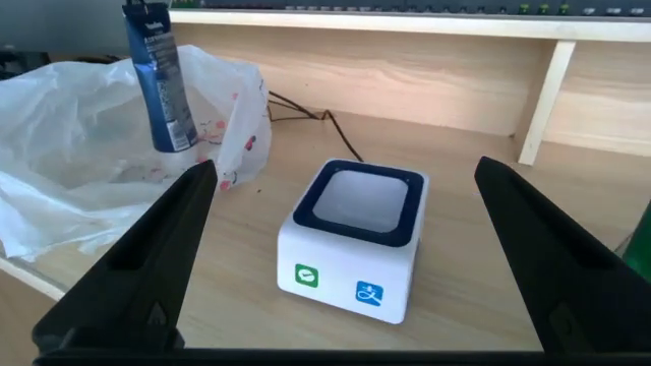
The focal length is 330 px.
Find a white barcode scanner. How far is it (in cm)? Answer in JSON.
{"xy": [354, 242], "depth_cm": 22.8}
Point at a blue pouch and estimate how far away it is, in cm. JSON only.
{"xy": [161, 76], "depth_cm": 39.1}
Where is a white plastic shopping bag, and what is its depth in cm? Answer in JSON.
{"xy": [92, 173], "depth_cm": 41.5}
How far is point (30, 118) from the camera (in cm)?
34.3
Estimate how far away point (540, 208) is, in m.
0.092
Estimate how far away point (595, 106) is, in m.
0.457
